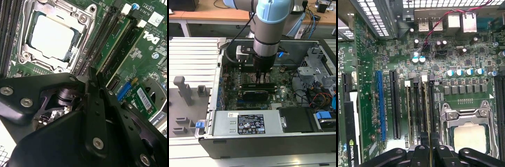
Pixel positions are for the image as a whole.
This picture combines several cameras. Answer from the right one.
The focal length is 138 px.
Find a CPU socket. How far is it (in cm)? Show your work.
Pixel: (468, 136)
Edges: (439, 132), (494, 128)
Size in the image = sqrt((494 - 439)^2 + (132 - 128)^2) = 55 px
Real size: about 7.6 cm
Depth = focal length * real size / size in the image = 138 * 7.6 / 55 = 19.1 cm
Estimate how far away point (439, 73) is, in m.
0.19
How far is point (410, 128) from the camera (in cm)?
17.9
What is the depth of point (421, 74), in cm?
18.4
